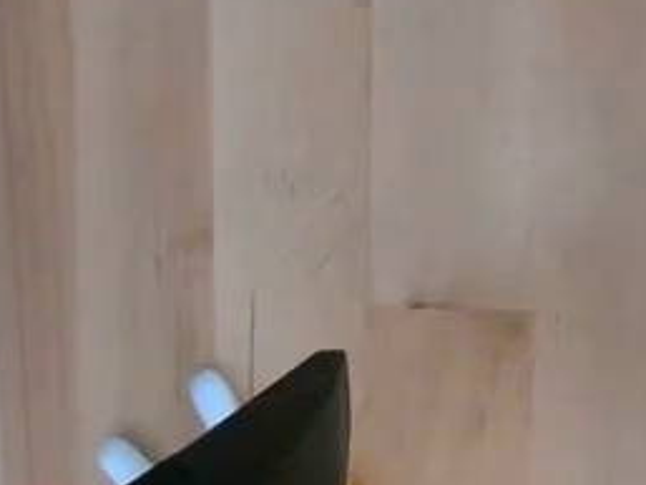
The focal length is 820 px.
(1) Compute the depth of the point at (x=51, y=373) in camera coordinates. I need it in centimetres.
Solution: I'd estimate 25.8 cm.
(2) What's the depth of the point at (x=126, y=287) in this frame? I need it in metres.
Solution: 0.248 m.
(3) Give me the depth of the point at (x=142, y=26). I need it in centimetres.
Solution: Depth: 24.2 cm.
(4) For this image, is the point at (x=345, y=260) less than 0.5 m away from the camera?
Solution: yes
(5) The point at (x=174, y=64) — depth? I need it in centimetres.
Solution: About 23.9 cm.
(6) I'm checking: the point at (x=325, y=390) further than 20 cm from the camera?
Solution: no
